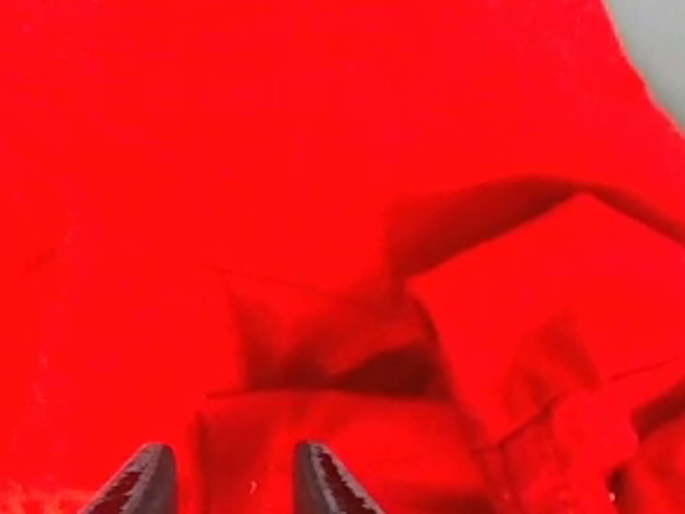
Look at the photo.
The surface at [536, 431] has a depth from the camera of 5.5 inches.
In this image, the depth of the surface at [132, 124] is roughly 5.8 inches.
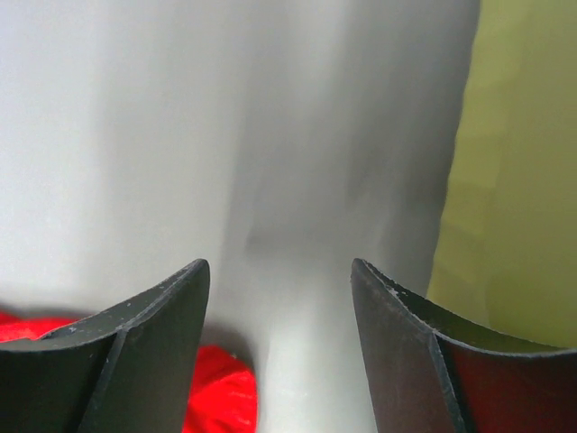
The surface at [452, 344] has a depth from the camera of 2.5 inches.
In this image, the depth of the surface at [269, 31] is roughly 6.0 inches.
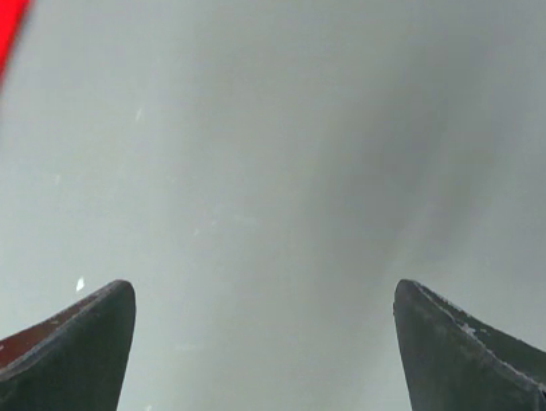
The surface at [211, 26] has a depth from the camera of 9.7 inches.
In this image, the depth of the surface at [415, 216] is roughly 9.1 inches.
